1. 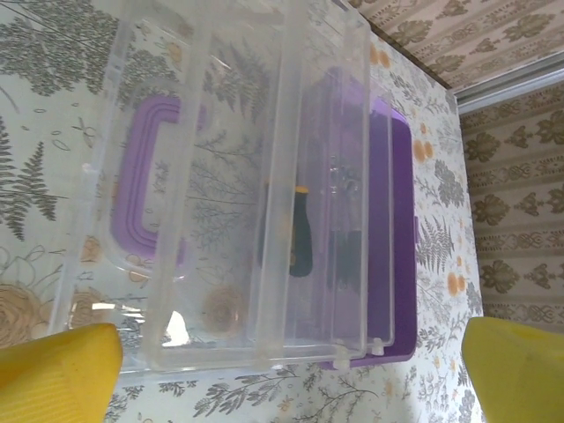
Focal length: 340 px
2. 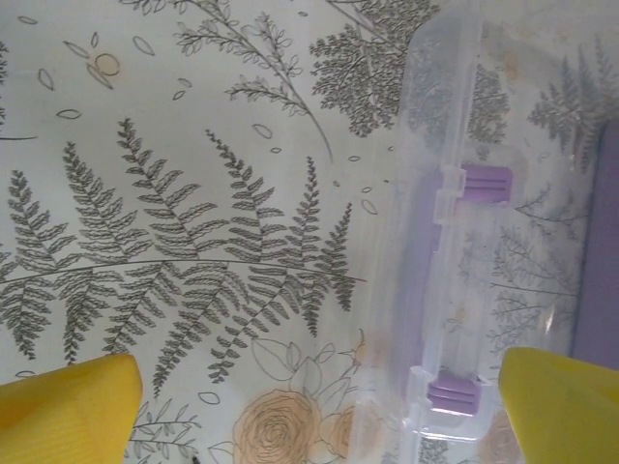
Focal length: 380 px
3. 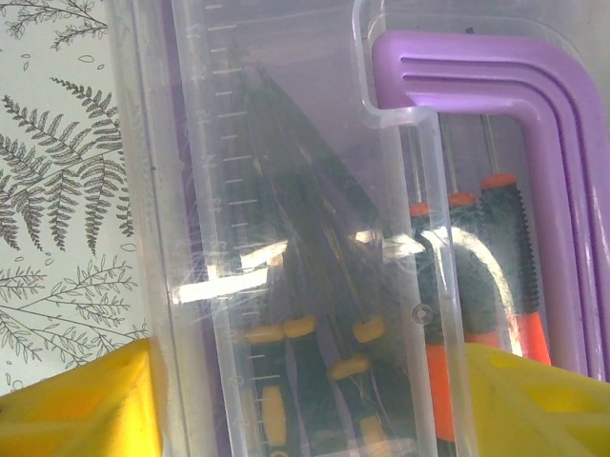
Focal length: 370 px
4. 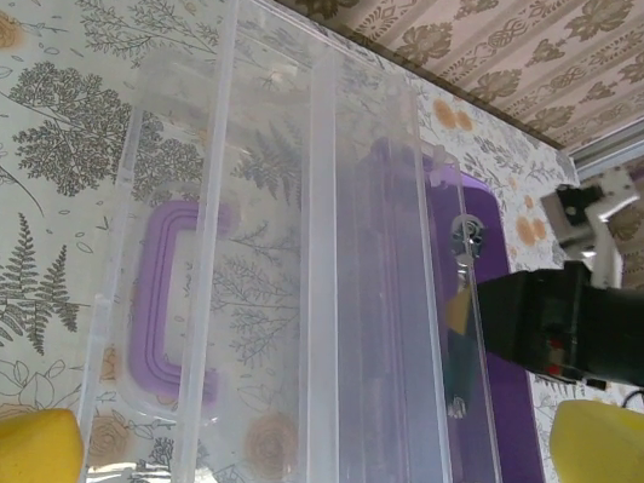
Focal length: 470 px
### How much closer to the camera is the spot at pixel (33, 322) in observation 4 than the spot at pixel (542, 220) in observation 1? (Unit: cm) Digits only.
42.2

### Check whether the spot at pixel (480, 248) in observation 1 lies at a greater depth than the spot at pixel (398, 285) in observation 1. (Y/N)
Y

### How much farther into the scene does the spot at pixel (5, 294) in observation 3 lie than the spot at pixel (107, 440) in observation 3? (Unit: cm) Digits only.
14.2

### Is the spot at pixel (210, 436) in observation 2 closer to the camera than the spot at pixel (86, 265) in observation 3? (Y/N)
Y

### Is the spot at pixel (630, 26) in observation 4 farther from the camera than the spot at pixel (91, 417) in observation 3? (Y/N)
Y

